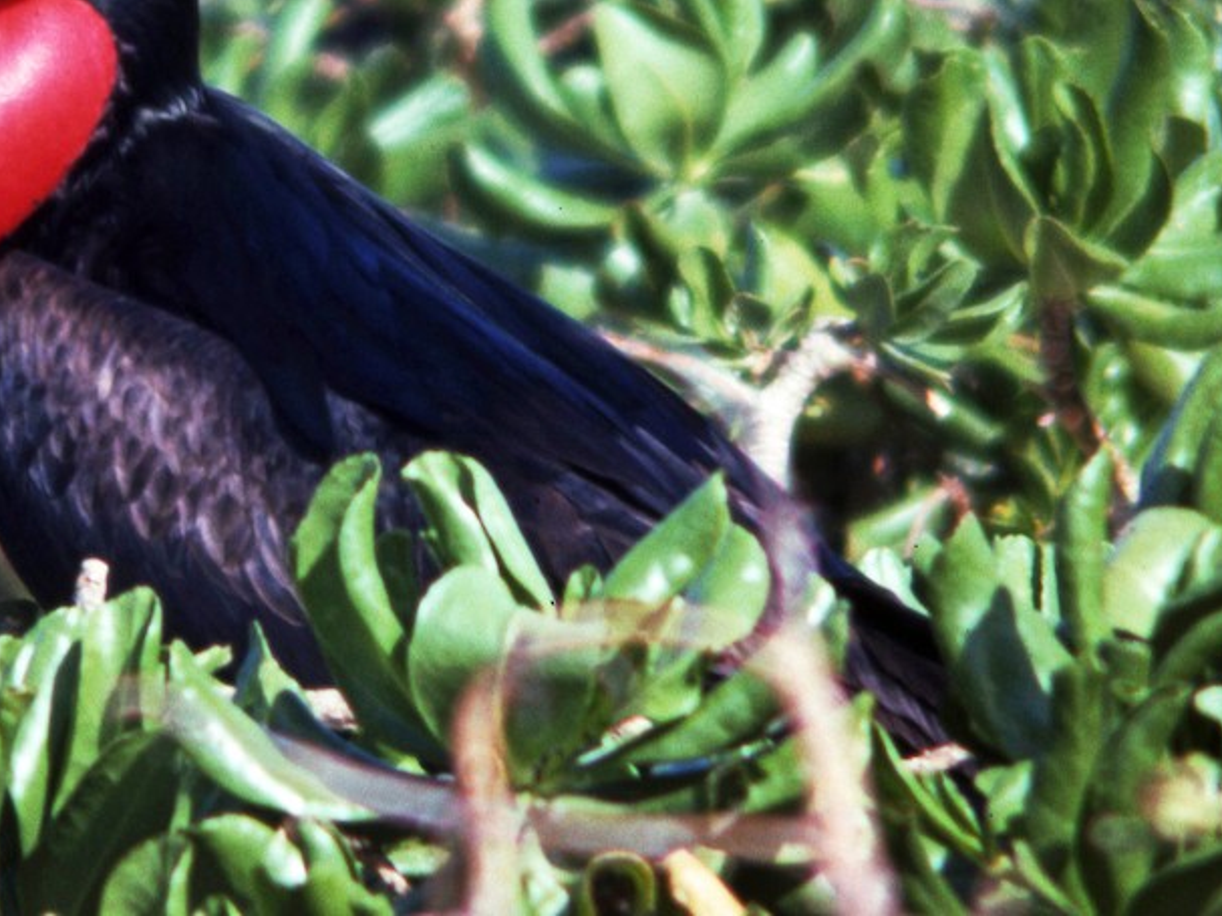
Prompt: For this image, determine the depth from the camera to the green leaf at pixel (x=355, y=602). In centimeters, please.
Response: 167.7 centimeters

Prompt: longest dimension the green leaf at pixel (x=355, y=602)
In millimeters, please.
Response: 120 millimeters

